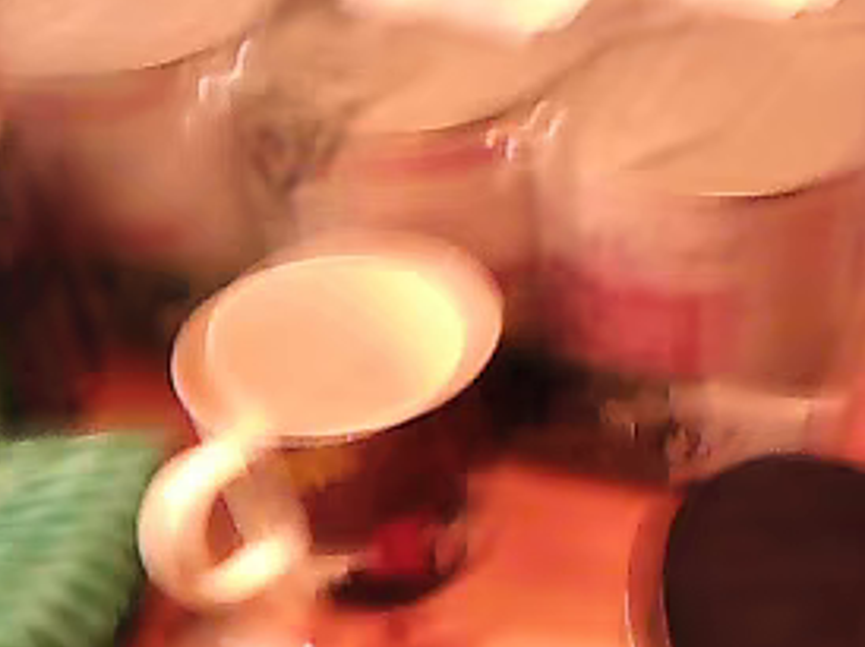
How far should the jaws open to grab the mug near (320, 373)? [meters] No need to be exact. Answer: approximately 0.08 meters
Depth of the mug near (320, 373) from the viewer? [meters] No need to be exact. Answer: approximately 0.42 meters
